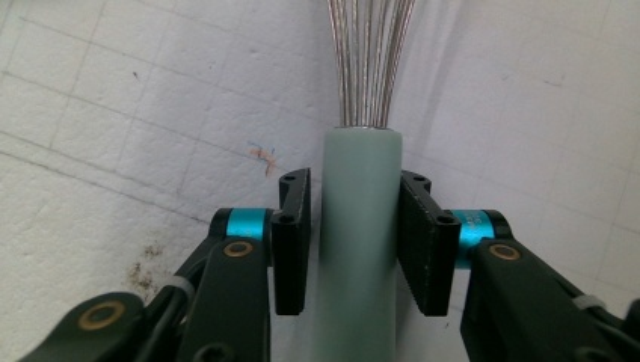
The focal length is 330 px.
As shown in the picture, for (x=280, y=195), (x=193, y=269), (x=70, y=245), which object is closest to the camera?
(x=193, y=269)

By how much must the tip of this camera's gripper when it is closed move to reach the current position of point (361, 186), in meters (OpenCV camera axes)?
(0.001, -0.006, -0.031)

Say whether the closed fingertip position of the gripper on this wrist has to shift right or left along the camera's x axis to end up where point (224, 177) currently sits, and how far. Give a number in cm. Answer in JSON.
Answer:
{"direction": "left", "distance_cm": 4.2}

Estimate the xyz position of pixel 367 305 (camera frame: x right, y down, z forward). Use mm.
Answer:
(12, 31, 82)

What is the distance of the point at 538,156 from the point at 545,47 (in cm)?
3.8

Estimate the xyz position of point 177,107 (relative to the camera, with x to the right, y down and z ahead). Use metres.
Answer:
(-0.049, -0.025, 0.112)

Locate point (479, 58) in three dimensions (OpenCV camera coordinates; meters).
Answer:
(0.054, -0.042, 0.112)

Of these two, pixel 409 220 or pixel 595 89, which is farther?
pixel 595 89

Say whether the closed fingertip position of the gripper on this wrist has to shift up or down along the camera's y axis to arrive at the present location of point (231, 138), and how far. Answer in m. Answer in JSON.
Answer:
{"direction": "up", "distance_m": 0.022}

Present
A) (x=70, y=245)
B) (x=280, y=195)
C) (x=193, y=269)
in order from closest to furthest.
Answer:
(x=193, y=269) → (x=280, y=195) → (x=70, y=245)

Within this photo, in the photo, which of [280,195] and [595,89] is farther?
[595,89]

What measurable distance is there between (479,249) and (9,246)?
0.145m

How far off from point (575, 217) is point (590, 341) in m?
0.082

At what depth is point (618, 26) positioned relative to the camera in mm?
111

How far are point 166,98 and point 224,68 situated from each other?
0.88 inches

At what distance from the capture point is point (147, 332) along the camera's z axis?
51 millimetres

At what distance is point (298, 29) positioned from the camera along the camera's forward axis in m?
0.112

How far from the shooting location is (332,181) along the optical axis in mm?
86

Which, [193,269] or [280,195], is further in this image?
[280,195]

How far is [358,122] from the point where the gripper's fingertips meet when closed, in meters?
0.031

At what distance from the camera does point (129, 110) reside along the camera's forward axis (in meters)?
0.112

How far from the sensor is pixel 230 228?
74mm

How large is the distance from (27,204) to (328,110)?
0.352 feet

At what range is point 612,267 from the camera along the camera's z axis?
10.9 cm

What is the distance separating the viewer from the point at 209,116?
0.112 metres

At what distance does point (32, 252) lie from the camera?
0.363ft
